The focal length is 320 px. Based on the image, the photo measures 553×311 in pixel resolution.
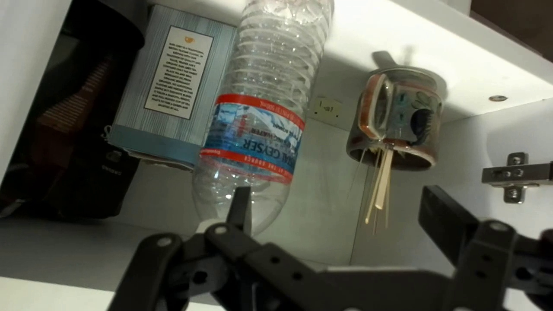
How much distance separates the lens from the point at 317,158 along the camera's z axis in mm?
477

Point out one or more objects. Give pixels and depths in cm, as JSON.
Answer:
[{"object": "decorated mug", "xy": [414, 112], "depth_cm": 26.5}, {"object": "tea box", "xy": [177, 77], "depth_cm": 27.3}, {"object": "bottle", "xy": [272, 64], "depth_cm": 19.9}, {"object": "hinge", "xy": [516, 177], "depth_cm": 27.9}, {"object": "dark bag", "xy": [86, 142], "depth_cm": 33.2}]

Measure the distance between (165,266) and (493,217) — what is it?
0.32 m

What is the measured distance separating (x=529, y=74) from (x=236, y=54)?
23.4 cm

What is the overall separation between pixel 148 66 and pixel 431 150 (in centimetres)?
25.0

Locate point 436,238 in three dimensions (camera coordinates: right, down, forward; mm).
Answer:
(72, 37, 145)

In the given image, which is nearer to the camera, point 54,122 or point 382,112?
point 382,112

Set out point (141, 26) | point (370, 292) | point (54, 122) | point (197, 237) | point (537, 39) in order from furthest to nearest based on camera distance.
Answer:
point (537, 39), point (54, 122), point (141, 26), point (197, 237), point (370, 292)

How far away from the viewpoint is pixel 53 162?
0.31 metres

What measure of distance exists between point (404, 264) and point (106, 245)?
326mm

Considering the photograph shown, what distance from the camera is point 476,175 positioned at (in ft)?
1.08

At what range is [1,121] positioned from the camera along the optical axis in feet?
0.42

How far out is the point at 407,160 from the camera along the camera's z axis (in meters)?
0.30

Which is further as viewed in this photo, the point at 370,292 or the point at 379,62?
the point at 379,62

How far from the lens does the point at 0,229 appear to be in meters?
0.23

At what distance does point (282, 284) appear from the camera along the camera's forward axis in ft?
0.27

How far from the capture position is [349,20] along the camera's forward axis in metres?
0.24

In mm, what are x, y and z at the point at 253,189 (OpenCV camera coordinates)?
(-15, 18, 185)
